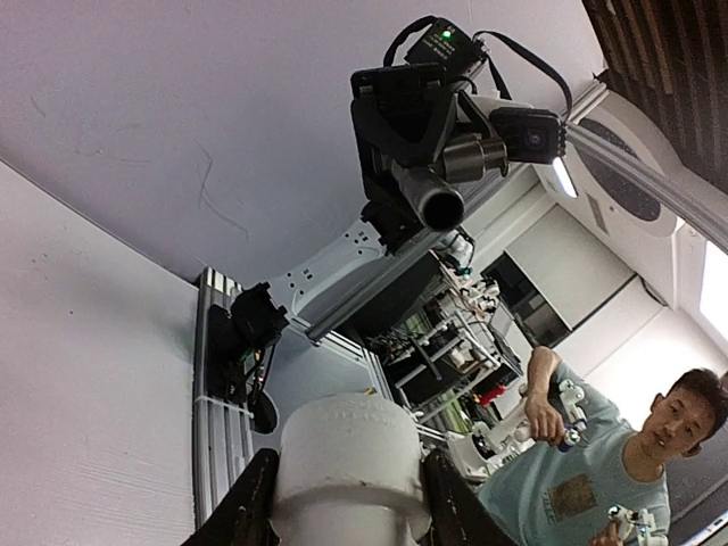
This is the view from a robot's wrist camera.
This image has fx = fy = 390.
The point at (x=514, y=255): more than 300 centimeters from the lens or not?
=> yep
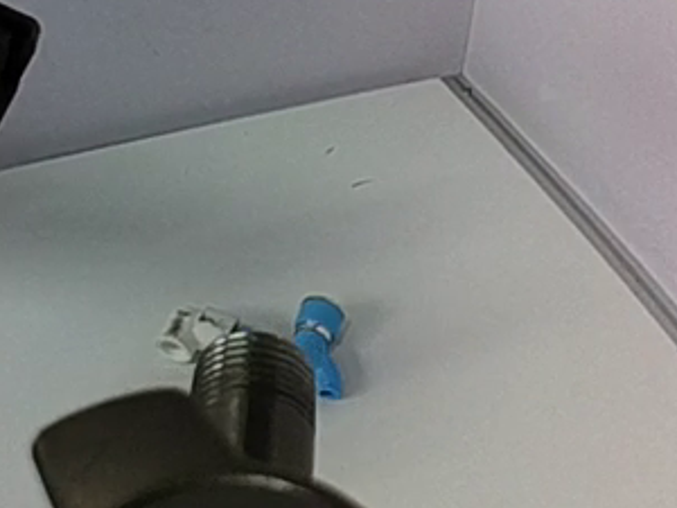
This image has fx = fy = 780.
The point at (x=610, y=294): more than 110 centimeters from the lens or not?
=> nope
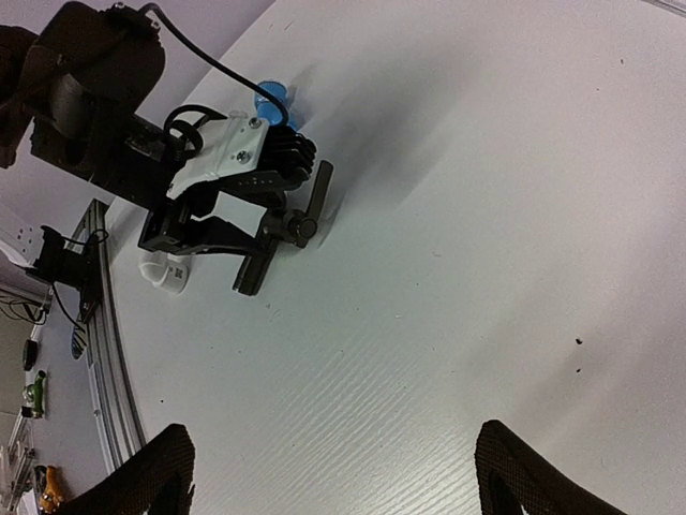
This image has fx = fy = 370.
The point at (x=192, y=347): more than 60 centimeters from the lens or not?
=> nope
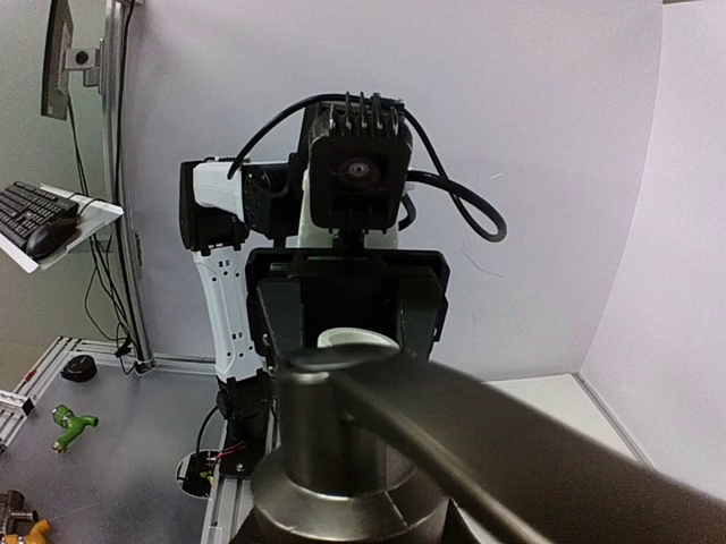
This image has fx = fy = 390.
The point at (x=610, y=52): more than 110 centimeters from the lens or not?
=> nope
